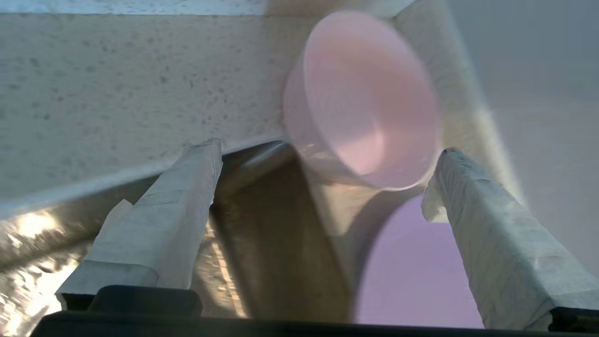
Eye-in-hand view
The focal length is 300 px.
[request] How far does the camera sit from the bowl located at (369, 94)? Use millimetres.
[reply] approximately 254 millimetres
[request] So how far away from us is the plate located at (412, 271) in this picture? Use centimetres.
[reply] approximately 24.3 centimetres
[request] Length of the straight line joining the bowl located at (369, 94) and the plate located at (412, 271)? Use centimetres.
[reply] approximately 15.1 centimetres
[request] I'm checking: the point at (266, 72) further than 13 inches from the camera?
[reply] no
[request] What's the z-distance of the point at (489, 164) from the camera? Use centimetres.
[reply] approximately 29.4 centimetres
